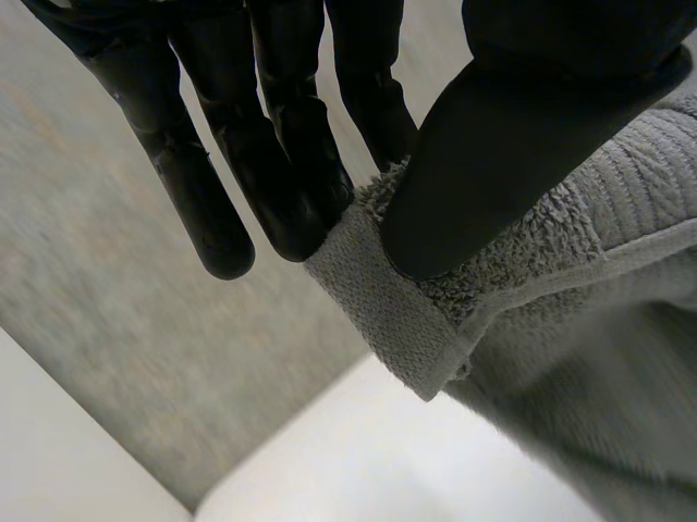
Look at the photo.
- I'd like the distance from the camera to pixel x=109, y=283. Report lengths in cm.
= 64.3
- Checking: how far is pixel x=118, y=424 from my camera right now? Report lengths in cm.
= 66.0
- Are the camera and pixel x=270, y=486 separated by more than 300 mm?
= yes
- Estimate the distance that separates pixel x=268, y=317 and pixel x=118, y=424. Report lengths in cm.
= 28.2
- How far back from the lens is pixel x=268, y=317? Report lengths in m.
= 0.717
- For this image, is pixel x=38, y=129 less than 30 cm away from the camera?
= no
